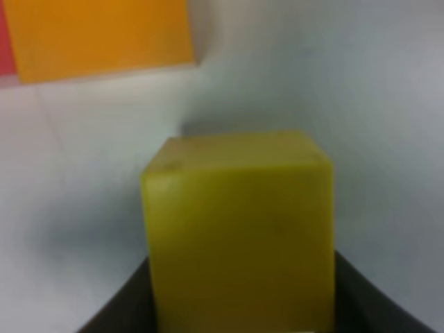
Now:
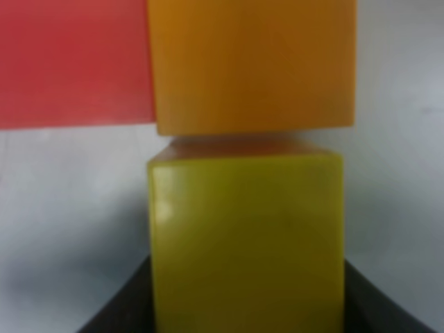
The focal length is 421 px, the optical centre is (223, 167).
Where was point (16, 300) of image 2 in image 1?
out of view
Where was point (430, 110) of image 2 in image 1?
[310, 54]
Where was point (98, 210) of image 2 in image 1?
[23, 169]
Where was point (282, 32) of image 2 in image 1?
out of view
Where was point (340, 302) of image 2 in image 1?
on the gripper
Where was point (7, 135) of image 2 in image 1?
out of view
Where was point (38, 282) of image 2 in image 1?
out of view
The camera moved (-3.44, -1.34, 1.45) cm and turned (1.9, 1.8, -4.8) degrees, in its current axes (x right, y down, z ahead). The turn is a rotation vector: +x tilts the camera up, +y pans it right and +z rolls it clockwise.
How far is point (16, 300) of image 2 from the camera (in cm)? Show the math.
Same point in image 1: out of view, so can't triangulate
Depth by eye ~ 12.9 cm
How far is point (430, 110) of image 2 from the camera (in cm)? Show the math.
Same point in image 1: (310, 54)
Lens distortion: small
Corrected for the turn = (310, 54) rotated by (-1.9, -1.8, 4.8) degrees = (304, 76)
Disparity in x = 304 - 430 = -126 px
Pixels from centre = 304 - 223 = 81 px
Depth = (focal length * move right - pixels from centre * move ahead) / disparity = (421 * (-3.44) - 81 * 1.45) / (-126) = (-1448.24 - 117.45) / (-126) = -1565.69 / (-126) = 12.4 cm
